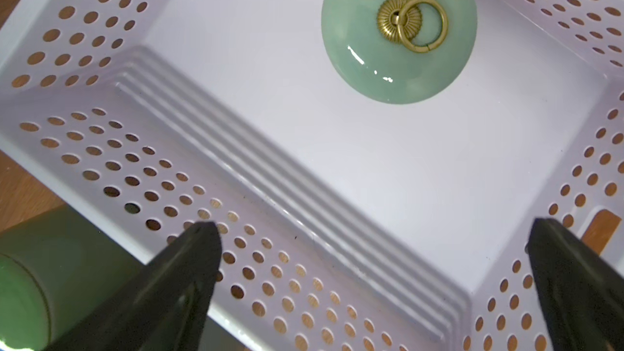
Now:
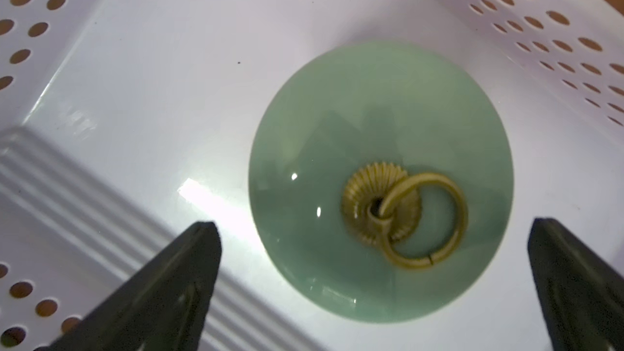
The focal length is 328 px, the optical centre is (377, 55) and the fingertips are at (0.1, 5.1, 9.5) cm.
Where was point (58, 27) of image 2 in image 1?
out of view
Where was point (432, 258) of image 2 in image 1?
[429, 47]
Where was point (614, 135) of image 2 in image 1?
[571, 46]
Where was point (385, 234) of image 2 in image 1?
[402, 30]
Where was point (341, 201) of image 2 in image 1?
[377, 21]
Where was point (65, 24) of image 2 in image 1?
out of view
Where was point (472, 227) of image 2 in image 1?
[451, 31]
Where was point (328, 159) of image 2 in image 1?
[368, 7]
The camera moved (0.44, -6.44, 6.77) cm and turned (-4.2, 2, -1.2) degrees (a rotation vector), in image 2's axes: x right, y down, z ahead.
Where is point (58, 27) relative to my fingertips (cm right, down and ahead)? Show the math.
In image 1: out of view, so can't triangulate
Depth: about 16.2 cm
Right of the camera = (x - centre x) * depth / focal length = (58 - 377) * 16.2 / 328 = -15.8 cm
Down from the camera = (y - centre y) * depth / focal length = (27 - 55) * 16.2 / 328 = -1.4 cm
Offset = (right, down, depth) - fingertips = (-15.8, -1.4, 16.2) - (0.1, 5.1, 9.5) = (-15.9, -6.5, 6.7) cm
Would the fingertips close on that exact spot? no
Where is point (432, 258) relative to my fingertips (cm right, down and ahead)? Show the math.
In image 1: (429, 47)
Lens distortion: small
With the camera's turn undone = (429, 47) rotated by (4.2, -2, 1.2) degrees = (418, 24)
Shift in y = 24 - 258 = -234 px
Pixels from centre = 24 - 55 = -31 px
Depth = (focal length * move down - pixels from centre * move ahead) / shift = (328 * (-6.44) - (-31) * 6.77) / (-234) = (-2112.32 - (-209.87)) / (-234) = -1902.45 / (-234) = 8.1 cm
Right of the camera: about 1.4 cm
Down from the camera: about 4.7 cm
Offset = (right, down, depth) - fingertips = (1.4, 4.7, 8.1) - (0.1, 5.1, 9.5) = (1.3, -0.4, -1.4) cm
Would the fingertips close on that exact spot? yes
